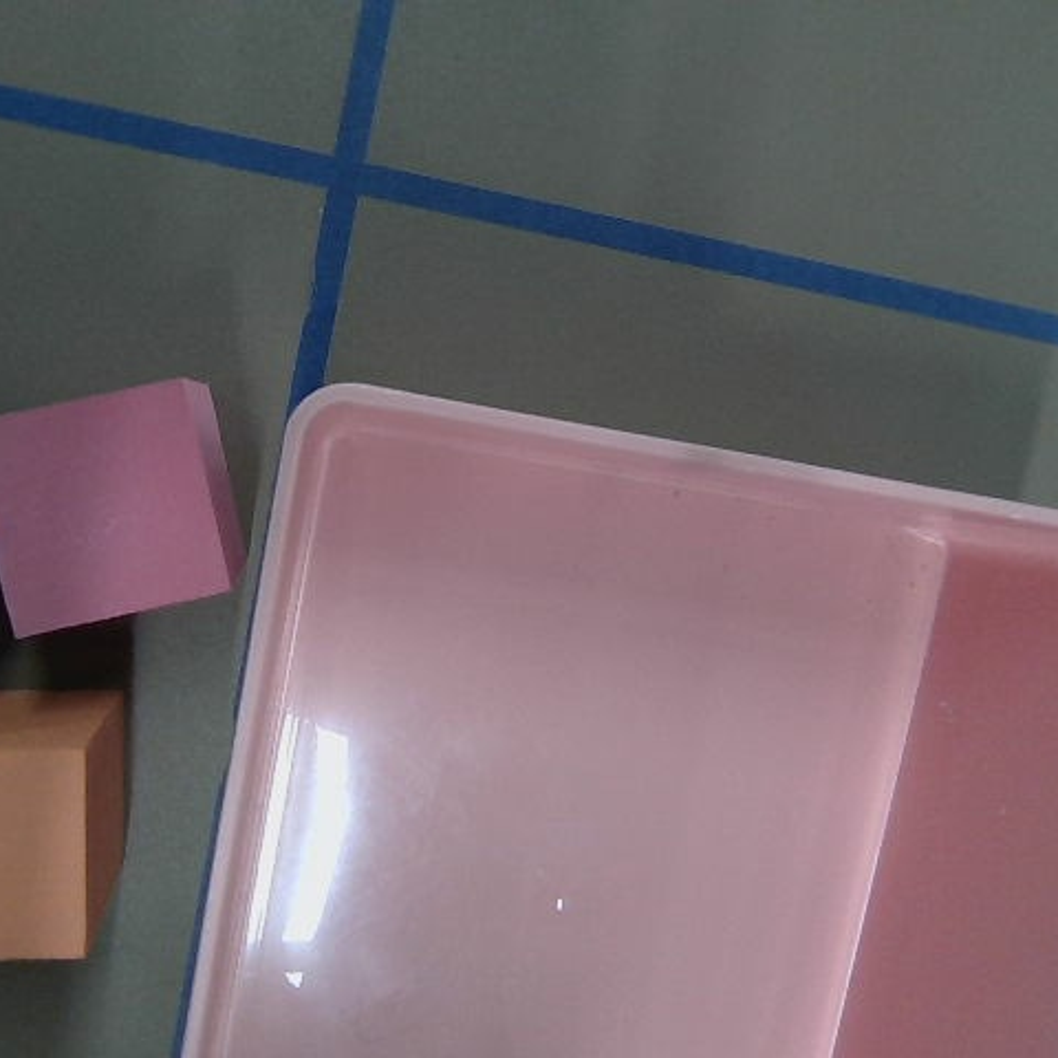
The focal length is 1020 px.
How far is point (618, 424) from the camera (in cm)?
34.2
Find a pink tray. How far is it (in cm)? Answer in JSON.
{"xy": [649, 748], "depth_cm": 35.3}
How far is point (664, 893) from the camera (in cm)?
35.9
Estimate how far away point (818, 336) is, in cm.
34.4
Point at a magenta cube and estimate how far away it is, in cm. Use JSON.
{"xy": [104, 490], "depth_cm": 27.0}
